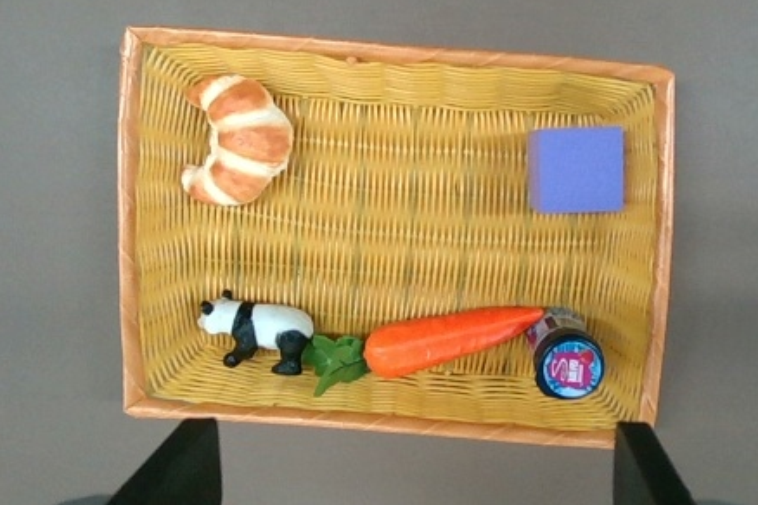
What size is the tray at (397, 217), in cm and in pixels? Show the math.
True size ≈ 39.6 cm
Edge pixels: (120, 219), (669, 257)
Size in pixels = √((669 − 120)² + (257 − 219)²) = 550 px
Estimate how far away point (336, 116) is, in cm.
53.5
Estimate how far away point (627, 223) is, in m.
0.515
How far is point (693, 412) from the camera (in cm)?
56.0
